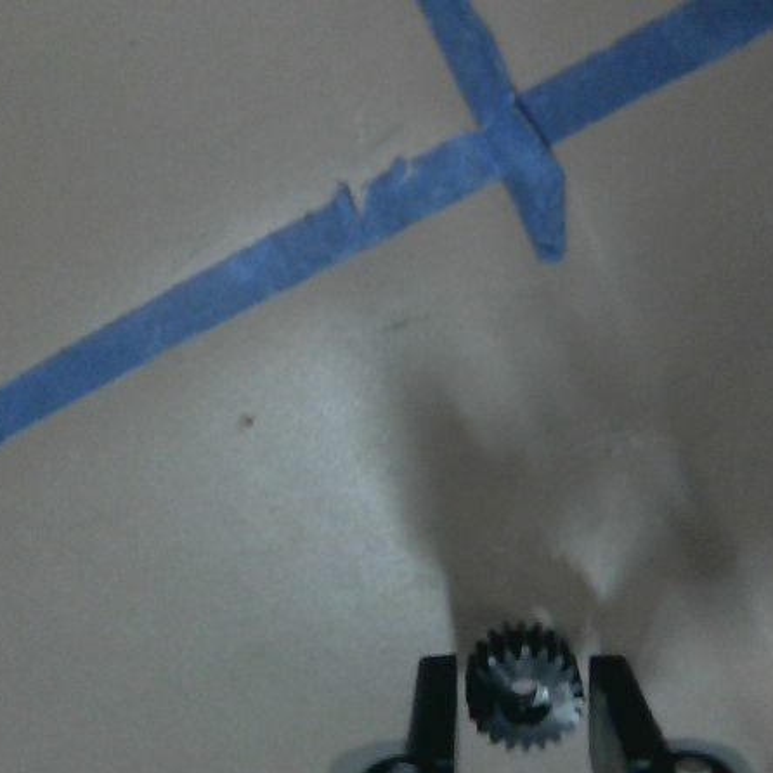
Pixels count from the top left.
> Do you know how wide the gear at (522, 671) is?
I'd estimate 2.2 cm.
